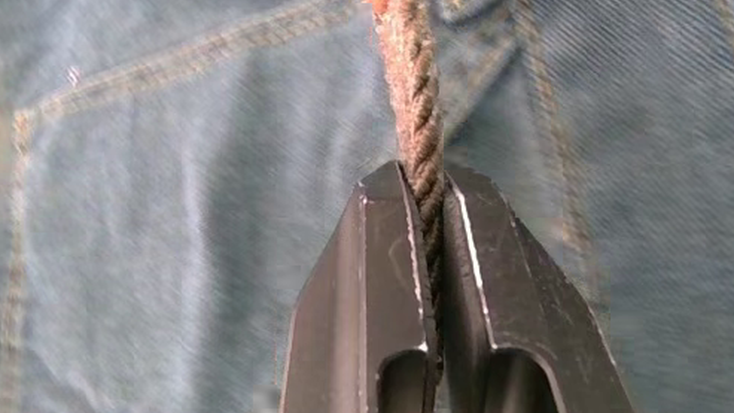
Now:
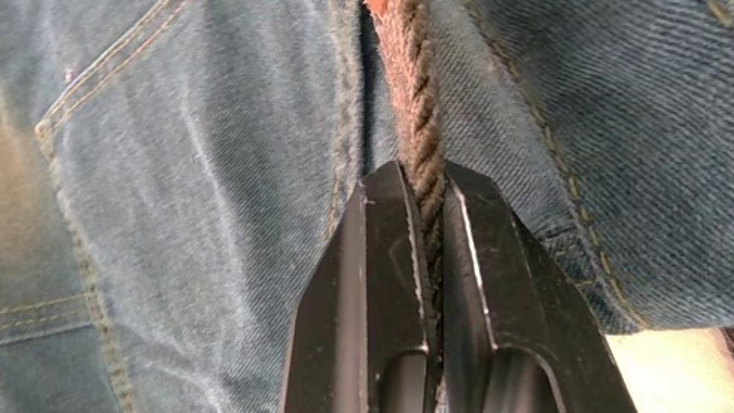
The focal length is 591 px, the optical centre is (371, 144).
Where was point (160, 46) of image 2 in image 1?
[182, 83]
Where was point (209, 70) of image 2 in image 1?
[227, 123]
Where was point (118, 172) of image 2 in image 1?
[90, 189]
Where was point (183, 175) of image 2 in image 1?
[162, 216]
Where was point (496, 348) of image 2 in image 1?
on the gripper
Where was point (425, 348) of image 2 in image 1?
on the gripper
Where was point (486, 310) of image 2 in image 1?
on the gripper
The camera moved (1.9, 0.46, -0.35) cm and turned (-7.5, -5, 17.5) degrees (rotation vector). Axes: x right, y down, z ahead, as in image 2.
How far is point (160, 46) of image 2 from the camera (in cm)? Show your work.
Match in image 1: (182, 83)
Lens distortion: small
Without the rotation = (182, 83) rotated by (7.5, 5, -17.5) degrees = (213, 59)
Disparity in x = 213 - 160 = 53 px
Pixels from centre = 213 - 371 = -158 px
Depth = (focal length × move right - pixels from centre × move ahead) / disparity = (591 × 1.9 - (-158) × (-0.35)) / 53 = (1122.9 - 55.3) / 53 = 1067.6 / 53 = 20.1 cm
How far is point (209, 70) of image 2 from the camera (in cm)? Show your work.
Match in image 1: (227, 123)
Lens distortion: small
Without the rotation = (227, 123) rotated by (7.5, 5, -17.5) degrees = (268, 83)
Disparity in x = 268 - 209 = 59 px
Pixels from centre = 268 - 371 = -103 px
Depth = (focal length × move right - pixels from centre × move ahead) / disparity = (591 × 1.9 - (-103) × (-0.35)) / 59 = (1122.9 - 36.05) / 59 = 1086.85 / 59 = 18.4 cm
